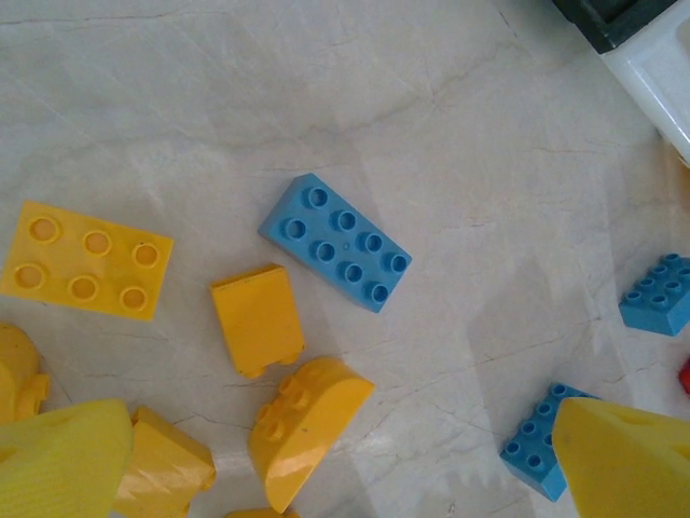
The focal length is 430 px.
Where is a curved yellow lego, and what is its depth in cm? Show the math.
Position in the image: (305, 427)
Opposite edges: (261, 476), (343, 365)
Apparent span = √((343 − 261)² + (476 − 365)²) = 138 px
True span ≈ 5.5 cm
Depth = focal length × true span ÷ apparent span = 430 × 5.5 ÷ 138 = 17.1 cm
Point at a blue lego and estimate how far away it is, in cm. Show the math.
Position in the image: (334, 242)
Opposite edges: (317, 272), (359, 213)
Apparent span = √((359 − 317)² + (272 − 213)²) = 72 px
True span ≈ 3.1 cm
Depth = focal length × true span ÷ apparent span = 430 × 3.1 ÷ 72 = 18.5 cm
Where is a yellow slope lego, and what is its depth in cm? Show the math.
Position in the image: (256, 318)
Opposite edges: (245, 273), (272, 364)
Apparent span = √((272 − 245)² + (364 − 273)²) = 95 px
True span ≈ 4.0 cm
Depth = focal length × true span ÷ apparent span = 430 × 4.0 ÷ 95 = 18.1 cm
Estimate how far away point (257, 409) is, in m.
0.194
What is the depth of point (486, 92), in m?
0.232
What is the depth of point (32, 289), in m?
0.136
